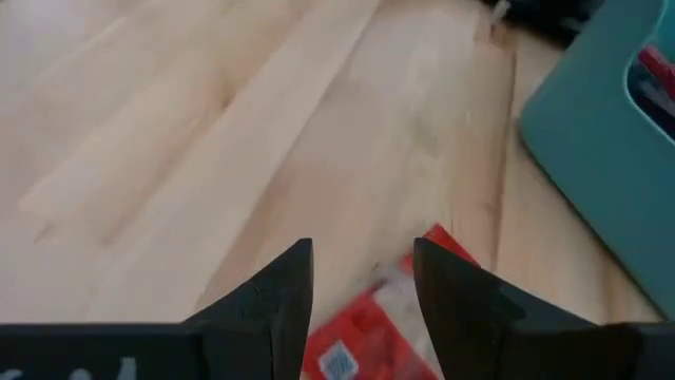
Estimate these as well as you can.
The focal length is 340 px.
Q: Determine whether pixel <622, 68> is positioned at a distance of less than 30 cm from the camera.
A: yes
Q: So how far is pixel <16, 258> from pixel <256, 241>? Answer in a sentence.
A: I get 9.9 cm.
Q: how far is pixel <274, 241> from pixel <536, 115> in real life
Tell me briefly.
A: Somewhere around 20.3 cm.
